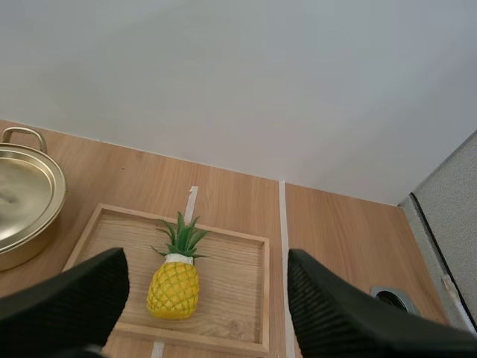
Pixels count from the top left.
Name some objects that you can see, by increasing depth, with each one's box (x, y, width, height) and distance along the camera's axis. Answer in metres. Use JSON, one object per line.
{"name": "yellow toy pineapple", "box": [147, 213, 61, 106], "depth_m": 0.322}
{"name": "gold metal pot", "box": [0, 128, 66, 143], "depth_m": 0.361}
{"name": "wooden tray", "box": [63, 204, 207, 153], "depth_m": 0.375}
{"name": "gray metal object", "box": [370, 286, 50, 30], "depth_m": 0.455}

